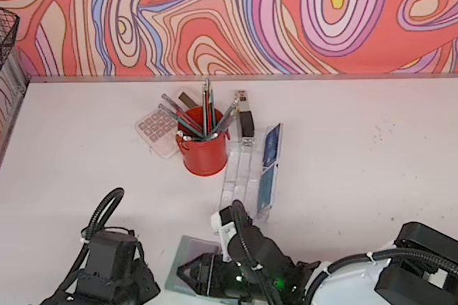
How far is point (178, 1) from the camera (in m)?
1.13
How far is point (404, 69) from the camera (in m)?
1.28
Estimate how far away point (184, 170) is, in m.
1.07
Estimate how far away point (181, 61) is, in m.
1.25
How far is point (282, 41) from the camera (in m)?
1.22
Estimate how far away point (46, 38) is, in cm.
119.4
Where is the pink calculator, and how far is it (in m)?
(158, 127), 1.122 m
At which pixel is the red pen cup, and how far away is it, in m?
(202, 141), 1.006 m
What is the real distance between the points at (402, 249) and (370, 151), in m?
0.55
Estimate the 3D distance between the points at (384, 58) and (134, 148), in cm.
63.6
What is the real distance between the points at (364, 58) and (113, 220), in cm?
74.3
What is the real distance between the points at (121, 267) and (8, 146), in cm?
57.3
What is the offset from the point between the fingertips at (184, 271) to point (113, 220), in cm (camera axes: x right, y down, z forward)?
-9.2, -10.9, -11.5
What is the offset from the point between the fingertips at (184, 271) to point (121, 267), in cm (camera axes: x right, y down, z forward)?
-6.0, -6.0, -19.5
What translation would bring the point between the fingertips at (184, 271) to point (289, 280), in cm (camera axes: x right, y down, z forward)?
17.1, -2.5, -13.9
